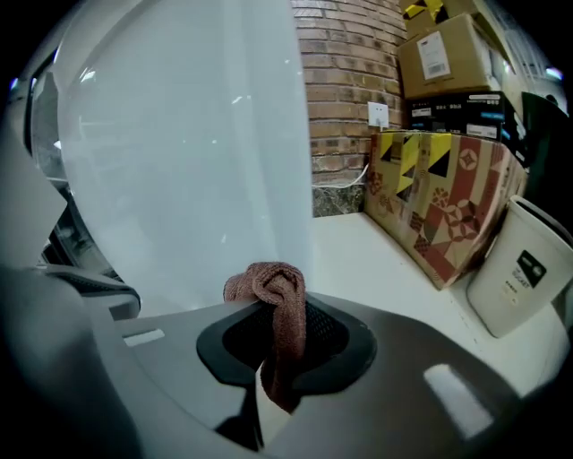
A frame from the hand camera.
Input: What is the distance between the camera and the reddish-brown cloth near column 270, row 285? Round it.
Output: 8 centimeters
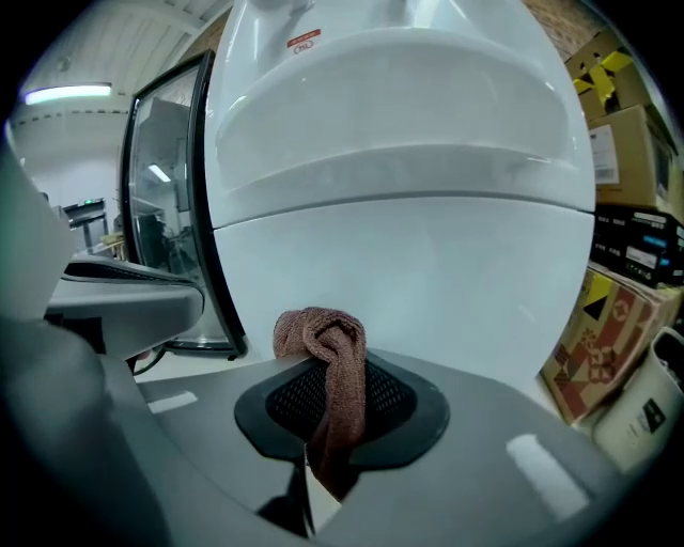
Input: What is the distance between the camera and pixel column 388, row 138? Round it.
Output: 6 centimeters
